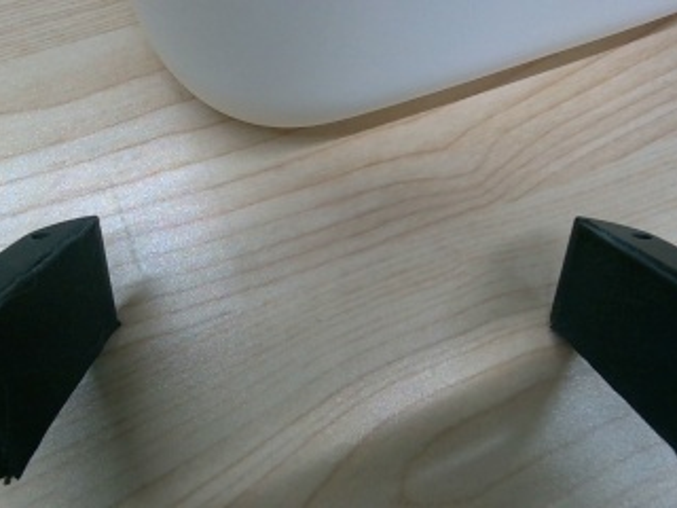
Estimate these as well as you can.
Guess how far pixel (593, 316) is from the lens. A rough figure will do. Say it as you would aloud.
eight centimetres
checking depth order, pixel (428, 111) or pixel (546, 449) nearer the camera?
pixel (546, 449)
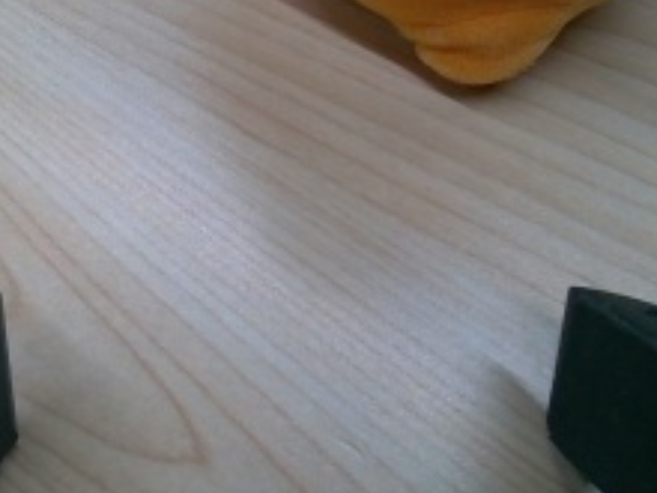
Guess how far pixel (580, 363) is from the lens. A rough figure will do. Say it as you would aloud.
nine centimetres
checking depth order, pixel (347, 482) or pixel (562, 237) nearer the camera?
pixel (347, 482)
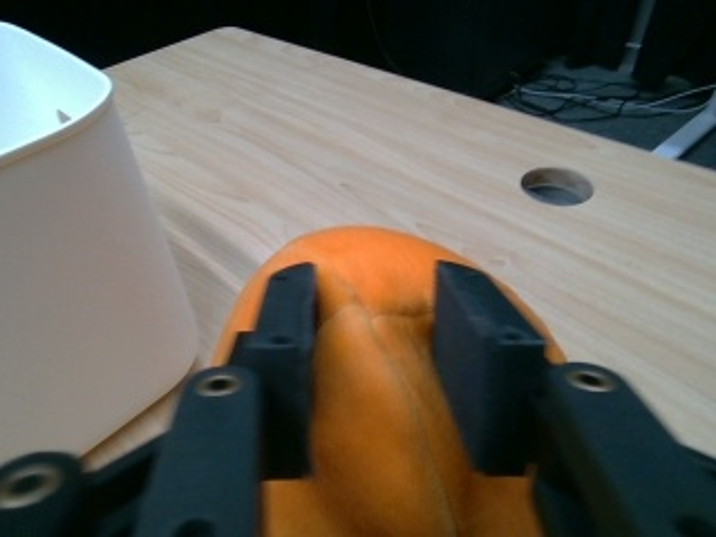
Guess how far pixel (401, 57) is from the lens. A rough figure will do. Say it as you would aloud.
one hundred seventy centimetres
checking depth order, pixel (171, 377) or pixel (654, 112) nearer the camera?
pixel (171, 377)
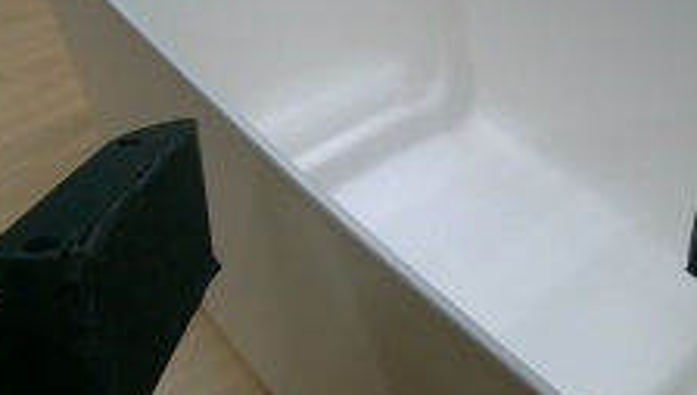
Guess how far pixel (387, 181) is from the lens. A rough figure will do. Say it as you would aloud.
thirty centimetres
